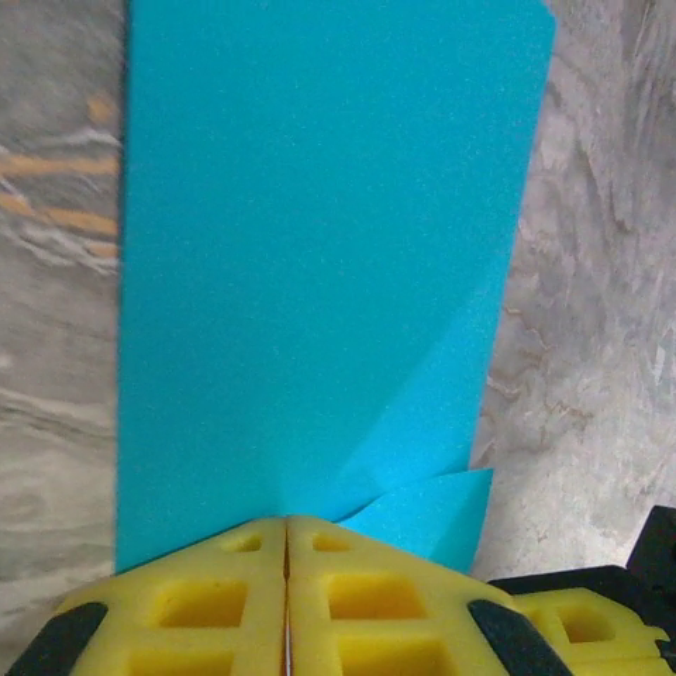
Q1. how far left right up down to get on the blue paper located at 326,158
A1. 6mm to the right, then 60mm up

Q2. i need the depth for the blue paper located at 326,158
A2. 83mm

